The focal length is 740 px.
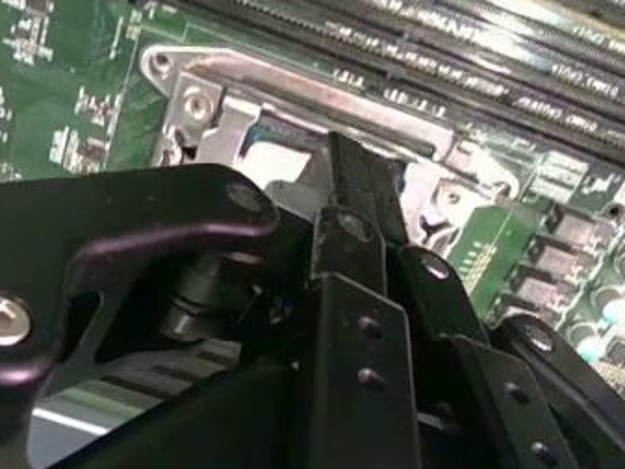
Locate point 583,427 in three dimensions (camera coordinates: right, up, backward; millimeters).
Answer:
(40, -28, -109)

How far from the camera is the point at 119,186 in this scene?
10.1cm

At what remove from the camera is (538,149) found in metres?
0.19

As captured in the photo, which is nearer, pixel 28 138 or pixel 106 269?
pixel 106 269

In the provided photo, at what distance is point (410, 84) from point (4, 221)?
0.398ft

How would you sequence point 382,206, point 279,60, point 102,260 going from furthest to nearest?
1. point 279,60
2. point 382,206
3. point 102,260

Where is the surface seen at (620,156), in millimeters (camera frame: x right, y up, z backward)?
(79, 20, -189)

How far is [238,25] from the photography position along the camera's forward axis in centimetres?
17.5

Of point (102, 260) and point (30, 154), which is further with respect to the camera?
point (30, 154)

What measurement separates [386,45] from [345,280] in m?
0.09

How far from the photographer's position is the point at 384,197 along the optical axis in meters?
0.15

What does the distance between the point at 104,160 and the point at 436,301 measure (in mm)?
114

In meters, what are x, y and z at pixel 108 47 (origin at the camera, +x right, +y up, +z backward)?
(-0.051, 0.047, -0.183)

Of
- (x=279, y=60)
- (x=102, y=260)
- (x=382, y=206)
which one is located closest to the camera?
(x=102, y=260)

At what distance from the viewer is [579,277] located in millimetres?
212

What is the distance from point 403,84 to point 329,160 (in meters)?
0.04

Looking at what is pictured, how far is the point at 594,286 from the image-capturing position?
0.21 meters

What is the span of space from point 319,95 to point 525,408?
0.11 m

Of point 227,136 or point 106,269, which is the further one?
point 227,136

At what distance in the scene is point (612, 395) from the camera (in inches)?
4.62

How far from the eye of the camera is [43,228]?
8.6 cm

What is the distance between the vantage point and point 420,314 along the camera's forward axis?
0.12m
